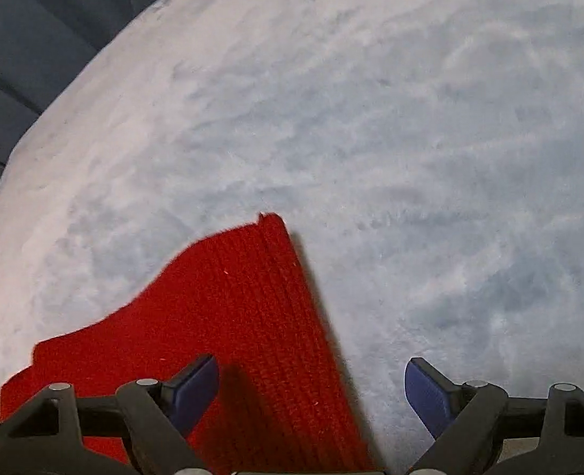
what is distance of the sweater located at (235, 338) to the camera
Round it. 18cm
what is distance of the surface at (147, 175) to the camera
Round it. 39cm
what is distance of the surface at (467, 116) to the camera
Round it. 21cm
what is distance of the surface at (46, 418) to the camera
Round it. 7cm
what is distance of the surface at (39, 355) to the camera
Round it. 27cm
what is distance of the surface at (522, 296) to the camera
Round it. 15cm
